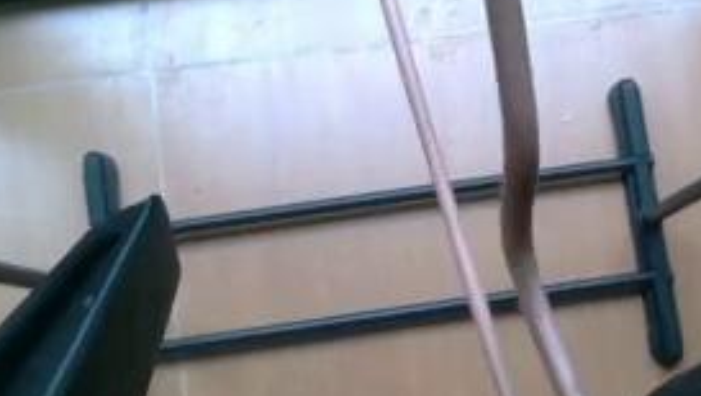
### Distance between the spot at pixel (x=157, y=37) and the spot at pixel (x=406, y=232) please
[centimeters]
roughly 45.4 centimeters

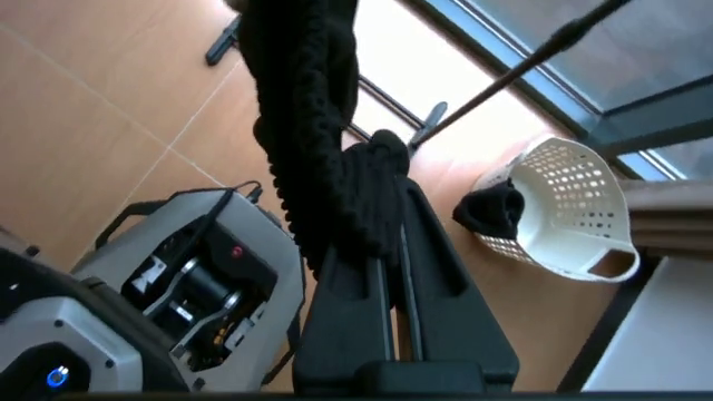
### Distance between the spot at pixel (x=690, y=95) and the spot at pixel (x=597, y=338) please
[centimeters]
roughly 88.1 centimeters

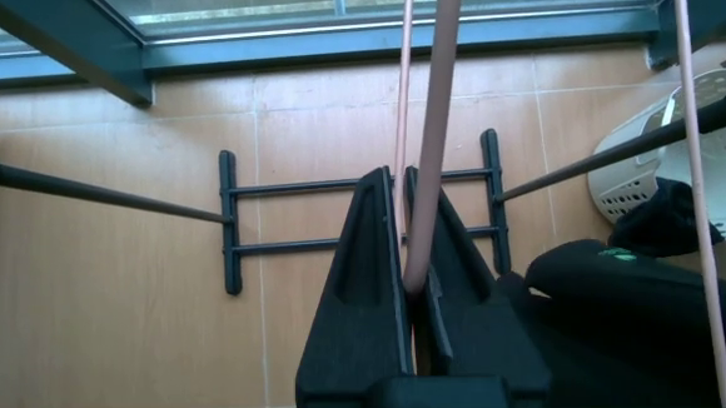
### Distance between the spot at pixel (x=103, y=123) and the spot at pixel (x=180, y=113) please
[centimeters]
roughly 23.3 centimeters

